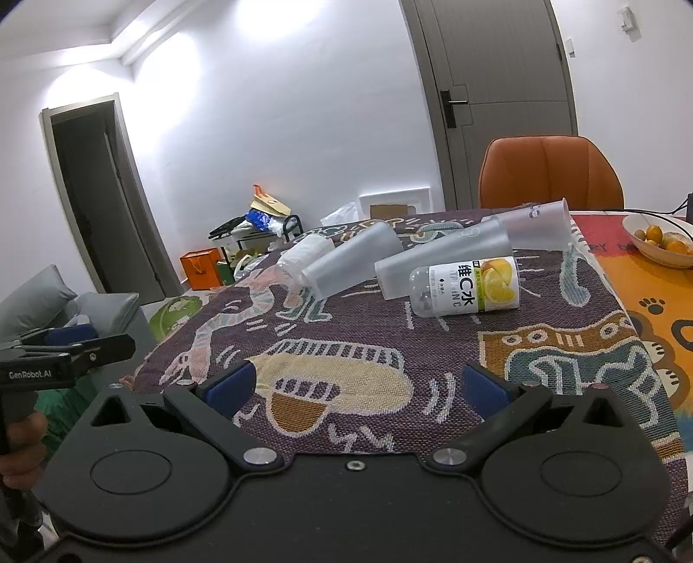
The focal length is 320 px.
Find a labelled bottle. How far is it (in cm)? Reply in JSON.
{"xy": [477, 286], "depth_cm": 33.7}
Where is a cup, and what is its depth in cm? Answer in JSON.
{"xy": [487, 239], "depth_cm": 39.1}
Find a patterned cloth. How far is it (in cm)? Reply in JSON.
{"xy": [354, 374], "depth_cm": 33.3}
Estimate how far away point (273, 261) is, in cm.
69.2
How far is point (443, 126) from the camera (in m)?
1.632
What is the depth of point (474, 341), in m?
0.330
